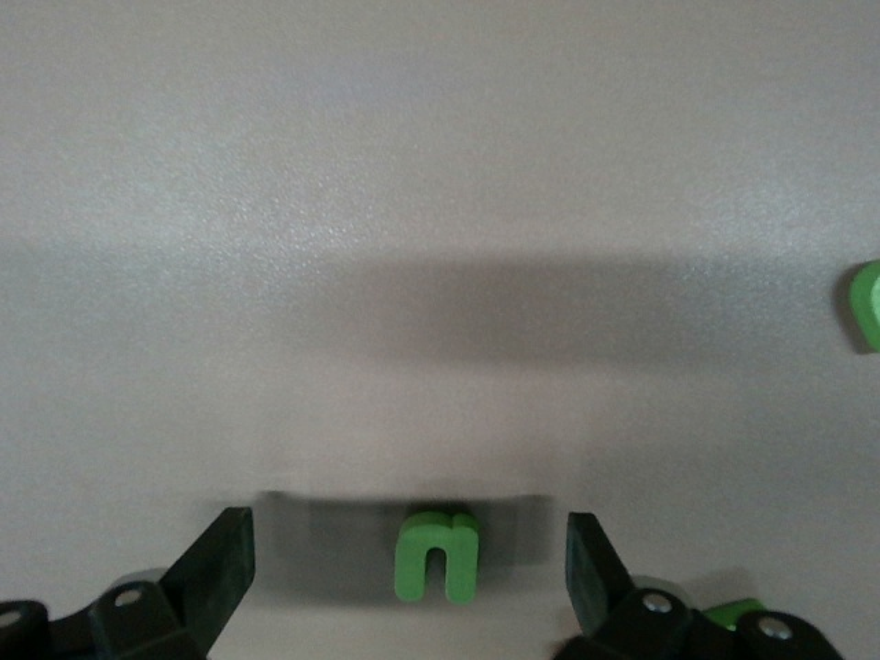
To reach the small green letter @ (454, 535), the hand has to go right.
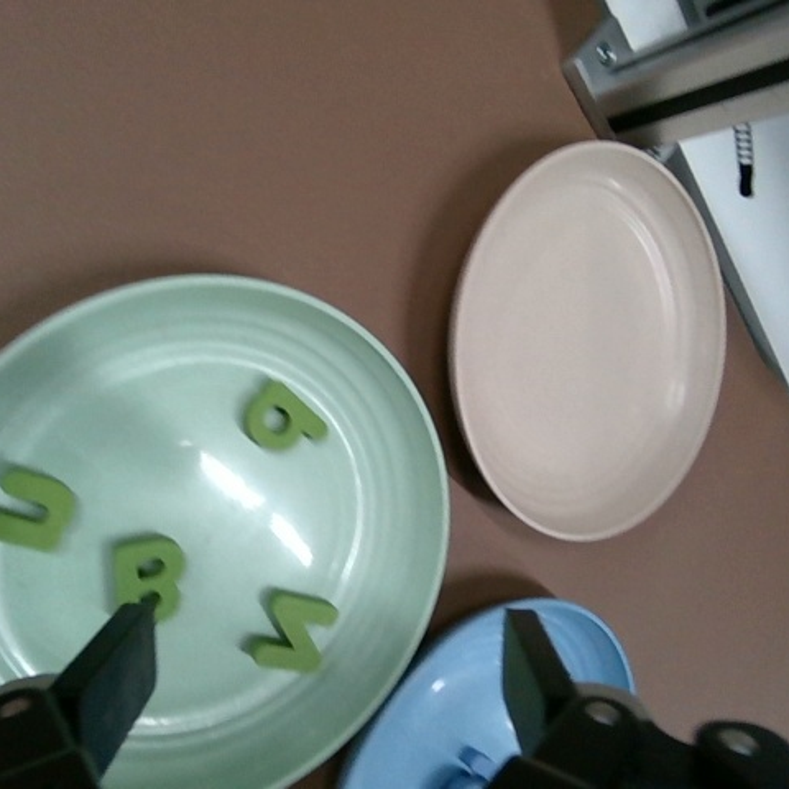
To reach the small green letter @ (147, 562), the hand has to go left.
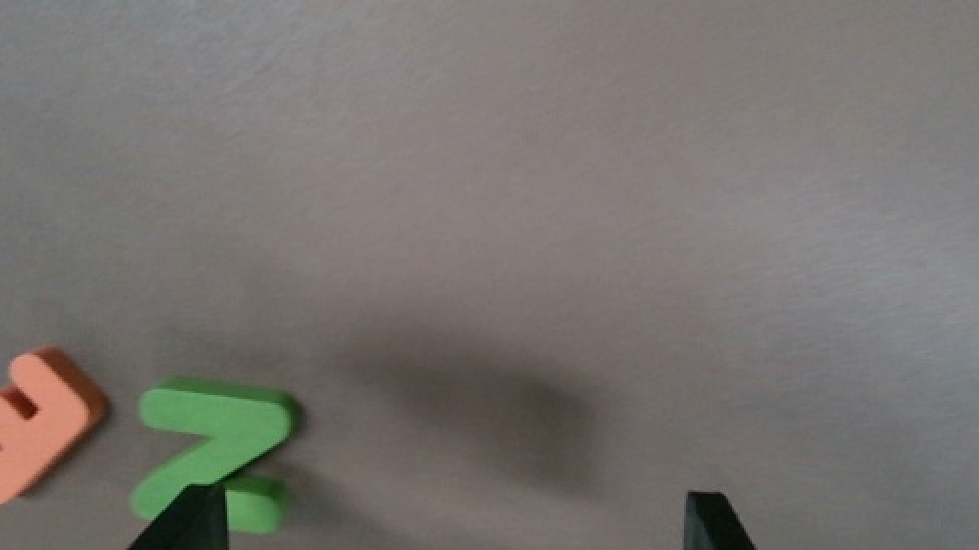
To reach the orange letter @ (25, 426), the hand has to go left.
